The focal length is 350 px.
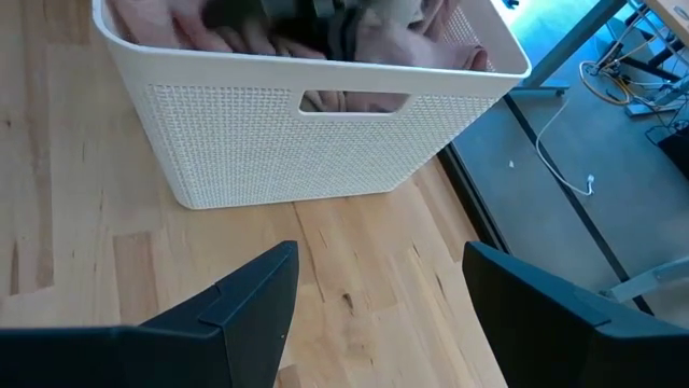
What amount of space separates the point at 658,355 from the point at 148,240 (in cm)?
37.3

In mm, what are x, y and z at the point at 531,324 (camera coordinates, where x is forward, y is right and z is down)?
(73, 38, 27)

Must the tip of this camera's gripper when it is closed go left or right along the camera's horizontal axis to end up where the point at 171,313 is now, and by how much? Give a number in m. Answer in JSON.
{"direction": "left", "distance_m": 0.043}

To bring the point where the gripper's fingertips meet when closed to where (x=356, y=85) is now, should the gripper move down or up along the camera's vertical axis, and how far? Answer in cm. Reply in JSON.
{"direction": "up", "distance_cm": 9.4}

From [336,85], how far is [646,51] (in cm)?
394.0

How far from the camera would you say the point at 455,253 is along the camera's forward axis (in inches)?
17.61

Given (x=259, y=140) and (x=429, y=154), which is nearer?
(x=259, y=140)

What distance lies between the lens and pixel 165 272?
327mm

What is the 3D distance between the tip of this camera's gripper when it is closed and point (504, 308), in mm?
38

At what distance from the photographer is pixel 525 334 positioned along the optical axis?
7.5 centimetres

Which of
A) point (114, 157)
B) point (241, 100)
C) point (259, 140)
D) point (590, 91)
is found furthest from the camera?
point (590, 91)

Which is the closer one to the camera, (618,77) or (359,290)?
(359,290)

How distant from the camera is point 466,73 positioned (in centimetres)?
25.4

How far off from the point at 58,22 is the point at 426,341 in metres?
0.580

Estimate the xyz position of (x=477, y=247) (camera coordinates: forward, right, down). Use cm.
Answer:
(9.9, 3.6, 1.5)

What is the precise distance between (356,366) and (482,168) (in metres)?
1.749

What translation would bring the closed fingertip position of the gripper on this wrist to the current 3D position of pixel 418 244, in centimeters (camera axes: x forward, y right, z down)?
(32.5, 7.4, 4.3)

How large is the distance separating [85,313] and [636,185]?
9.948ft

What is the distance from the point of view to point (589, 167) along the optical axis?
2292 mm

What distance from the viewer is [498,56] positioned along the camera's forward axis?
311mm

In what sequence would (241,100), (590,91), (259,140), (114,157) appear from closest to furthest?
(241,100) → (259,140) → (114,157) → (590,91)

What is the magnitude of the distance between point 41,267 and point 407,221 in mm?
371

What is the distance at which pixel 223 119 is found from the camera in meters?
0.240

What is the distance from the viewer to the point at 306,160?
32.3cm

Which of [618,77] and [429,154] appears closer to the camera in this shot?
[429,154]

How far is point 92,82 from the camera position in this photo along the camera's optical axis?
1.305ft

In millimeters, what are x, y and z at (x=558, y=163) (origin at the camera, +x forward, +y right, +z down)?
(2187, 1311, -199)
